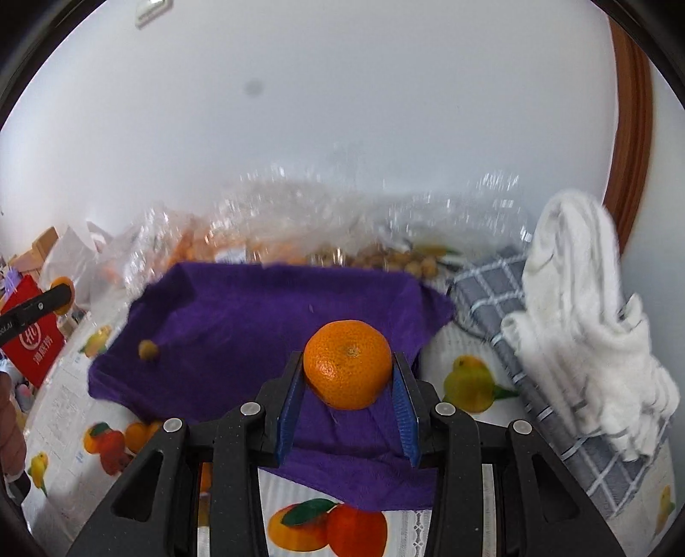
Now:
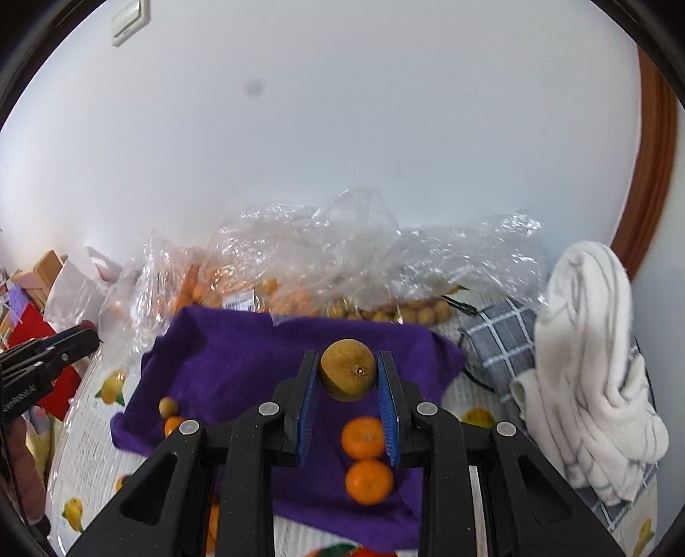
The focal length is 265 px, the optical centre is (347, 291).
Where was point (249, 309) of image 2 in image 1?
[241, 262]
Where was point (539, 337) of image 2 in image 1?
[528, 284]
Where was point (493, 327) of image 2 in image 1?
[480, 275]
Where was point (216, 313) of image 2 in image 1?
[208, 267]
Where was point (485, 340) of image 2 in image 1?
[472, 286]
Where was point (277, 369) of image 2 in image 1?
[263, 316]
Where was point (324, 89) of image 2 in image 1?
[322, 68]
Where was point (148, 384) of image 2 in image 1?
[133, 330]
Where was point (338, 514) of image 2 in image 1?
[315, 452]
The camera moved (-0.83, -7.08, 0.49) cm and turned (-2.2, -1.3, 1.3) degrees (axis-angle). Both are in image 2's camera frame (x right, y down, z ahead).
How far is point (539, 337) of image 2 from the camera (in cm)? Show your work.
Match in image 1: (528, 284)
Lens distortion: too large to triangulate
Estimated depth ≈ 23.1 cm
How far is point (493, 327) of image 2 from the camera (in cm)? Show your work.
Match in image 1: (480, 275)
Lens distortion: too large to triangulate
Estimated depth ≈ 25.7 cm
